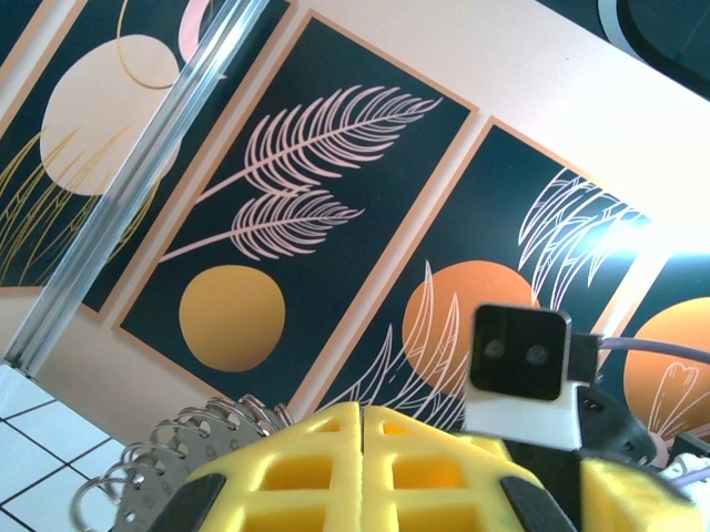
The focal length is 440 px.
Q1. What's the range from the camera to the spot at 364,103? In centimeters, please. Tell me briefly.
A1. The spot at 364,103 lies at roughly 72.0 cm from the camera.

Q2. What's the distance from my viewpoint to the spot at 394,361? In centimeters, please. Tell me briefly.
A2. The camera sees the spot at 394,361 at a depth of 71.2 cm.

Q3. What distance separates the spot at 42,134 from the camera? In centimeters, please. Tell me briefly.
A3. The depth of the spot at 42,134 is 53.0 cm.

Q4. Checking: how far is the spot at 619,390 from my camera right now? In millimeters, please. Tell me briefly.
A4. Looking through the camera, the spot at 619,390 is about 699 mm away.

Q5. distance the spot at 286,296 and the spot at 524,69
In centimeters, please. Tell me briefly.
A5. The distance separating the spot at 286,296 and the spot at 524,69 is roughly 53.7 cm.

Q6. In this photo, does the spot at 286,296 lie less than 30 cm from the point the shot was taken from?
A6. Nope

